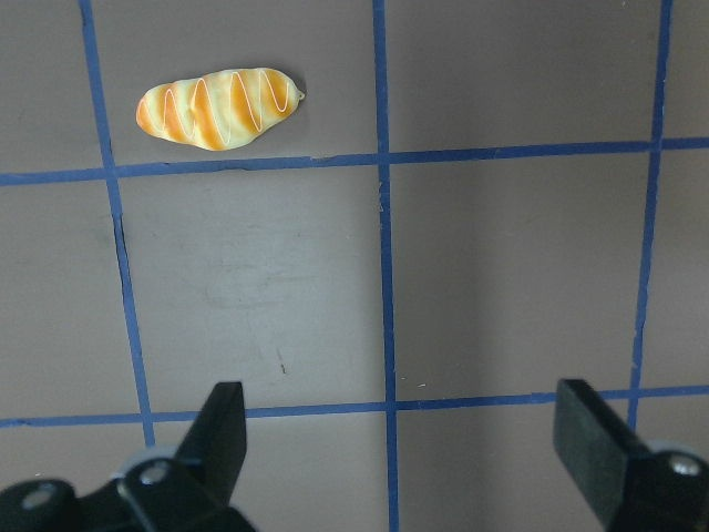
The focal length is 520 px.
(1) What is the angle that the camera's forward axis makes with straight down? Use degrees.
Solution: around 14 deg
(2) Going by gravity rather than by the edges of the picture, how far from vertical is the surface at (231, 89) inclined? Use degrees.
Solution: around 72 deg
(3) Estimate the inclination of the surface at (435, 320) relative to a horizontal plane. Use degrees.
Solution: around 0 deg
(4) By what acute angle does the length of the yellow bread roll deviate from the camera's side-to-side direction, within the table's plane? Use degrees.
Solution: around 12 deg
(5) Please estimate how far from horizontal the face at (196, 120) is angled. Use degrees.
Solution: around 15 deg
